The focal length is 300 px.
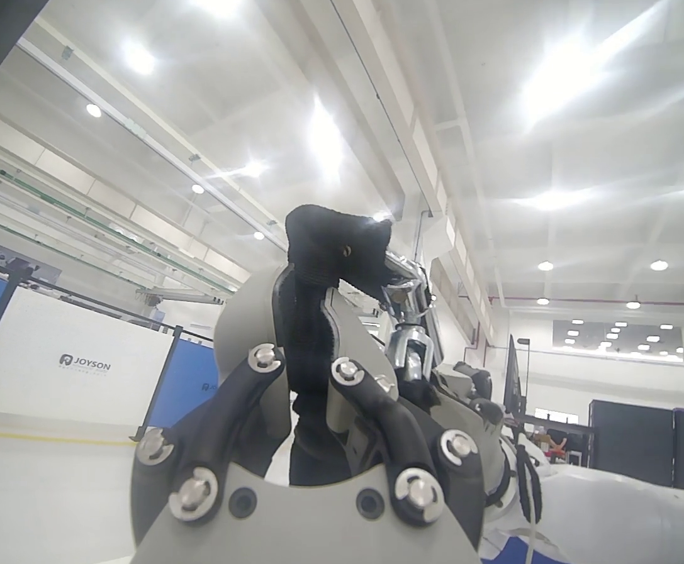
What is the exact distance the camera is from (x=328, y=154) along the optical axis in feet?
15.638

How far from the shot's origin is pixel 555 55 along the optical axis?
135.17 inches

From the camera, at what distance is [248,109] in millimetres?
4100

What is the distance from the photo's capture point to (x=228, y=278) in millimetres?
6722

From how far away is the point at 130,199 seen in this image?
5.085 metres

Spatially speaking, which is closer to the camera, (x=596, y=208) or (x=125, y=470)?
(x=125, y=470)

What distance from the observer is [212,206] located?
547.3 centimetres

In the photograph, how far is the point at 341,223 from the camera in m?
0.117

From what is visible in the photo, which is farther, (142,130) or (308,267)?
(142,130)

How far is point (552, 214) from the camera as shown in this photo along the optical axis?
18.054ft

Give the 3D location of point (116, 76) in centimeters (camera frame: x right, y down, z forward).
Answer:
(-289.3, -267.8, 353.2)

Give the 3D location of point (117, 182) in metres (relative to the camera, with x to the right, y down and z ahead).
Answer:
(-3.772, -1.691, 4.672)

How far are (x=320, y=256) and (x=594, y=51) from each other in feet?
15.980

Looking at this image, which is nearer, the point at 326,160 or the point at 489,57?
the point at 489,57

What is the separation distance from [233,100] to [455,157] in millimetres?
3429

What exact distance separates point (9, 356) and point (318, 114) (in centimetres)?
433.6

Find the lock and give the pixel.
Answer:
[408, 287]

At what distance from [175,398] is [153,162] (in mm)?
3770
